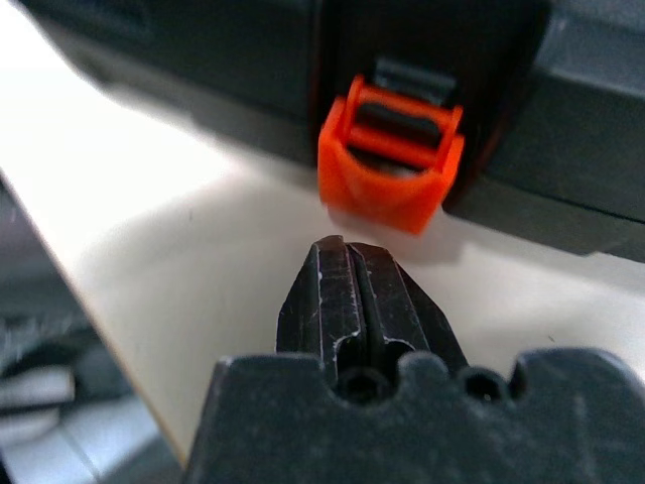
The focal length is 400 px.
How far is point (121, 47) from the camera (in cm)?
8.7
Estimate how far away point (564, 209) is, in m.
0.080
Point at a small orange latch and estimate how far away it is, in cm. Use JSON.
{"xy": [397, 202], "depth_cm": 8.5}
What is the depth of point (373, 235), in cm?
11.1
